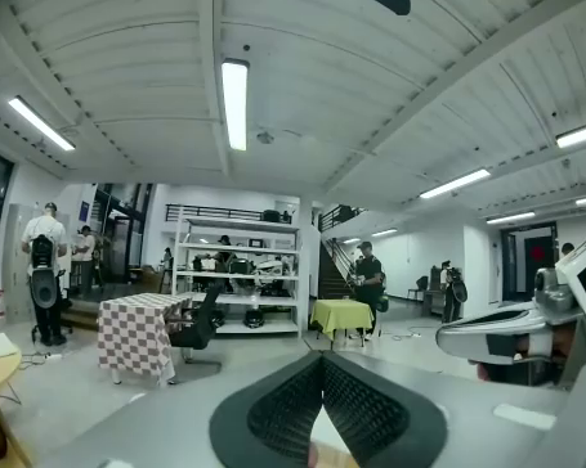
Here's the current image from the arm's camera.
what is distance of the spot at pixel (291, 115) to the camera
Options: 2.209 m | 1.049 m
2.209 m

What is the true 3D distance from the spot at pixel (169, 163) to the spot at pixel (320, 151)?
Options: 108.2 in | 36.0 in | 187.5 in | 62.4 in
108.2 in

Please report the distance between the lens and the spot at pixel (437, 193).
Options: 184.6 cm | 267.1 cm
267.1 cm

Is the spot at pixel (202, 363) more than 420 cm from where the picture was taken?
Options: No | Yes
No

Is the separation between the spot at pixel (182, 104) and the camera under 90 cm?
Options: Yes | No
No

